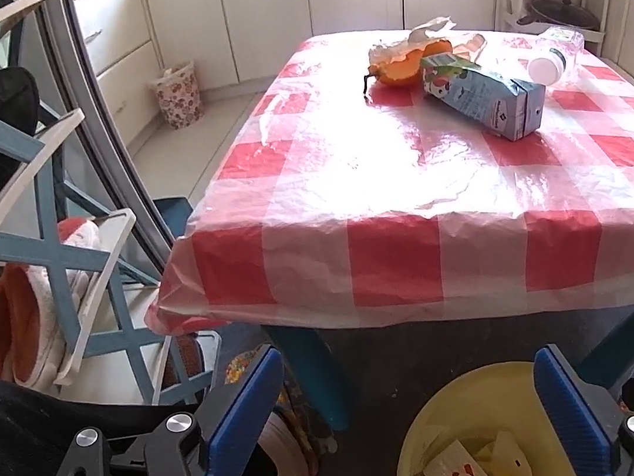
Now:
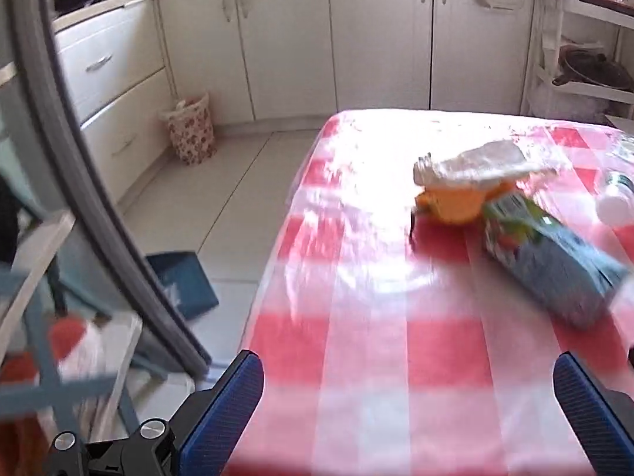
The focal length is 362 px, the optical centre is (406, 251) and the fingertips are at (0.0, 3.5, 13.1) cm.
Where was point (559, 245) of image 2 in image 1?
[480, 73]
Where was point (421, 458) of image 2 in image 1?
[358, 207]
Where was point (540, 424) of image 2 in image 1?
[469, 187]
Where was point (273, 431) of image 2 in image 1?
[236, 202]
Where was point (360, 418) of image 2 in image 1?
[310, 187]
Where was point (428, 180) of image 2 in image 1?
[378, 54]
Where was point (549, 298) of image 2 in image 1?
[477, 114]
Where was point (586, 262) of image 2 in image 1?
[504, 80]
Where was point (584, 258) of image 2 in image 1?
[502, 79]
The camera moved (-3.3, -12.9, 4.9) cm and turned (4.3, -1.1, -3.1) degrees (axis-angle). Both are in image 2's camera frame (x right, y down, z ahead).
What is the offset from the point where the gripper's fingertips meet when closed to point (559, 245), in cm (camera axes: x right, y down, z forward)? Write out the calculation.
Same point in image 1: (480, 73)
Lens distortion: too large to triangulate
Depth ≈ 25.2 cm
Right of the camera ≈ 11.3 cm
Down from the camera ≈ -0.5 cm
From the fingertips = (right, down, depth) − fingertips = (11.3, -0.5, 25.2) − (0.0, 3.5, 13.1) = (11.3, -4.0, 12.1) cm
If I closed now, would that point be between the fingertips? no
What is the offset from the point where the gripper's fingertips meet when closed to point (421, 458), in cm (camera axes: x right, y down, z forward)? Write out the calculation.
Same point in image 1: (358, 207)
Lens distortion: too large to triangulate
Depth ≈ 18.0 cm
Right of the camera ≈ 0.9 cm
Down from the camera ≈ 11.6 cm
From the fingertips = (right, down, depth) − fingertips = (0.9, 11.6, 18.0) − (0.0, 3.5, 13.1) = (0.9, 8.1, 4.9) cm
If I closed now, would that point be between the fingertips? no
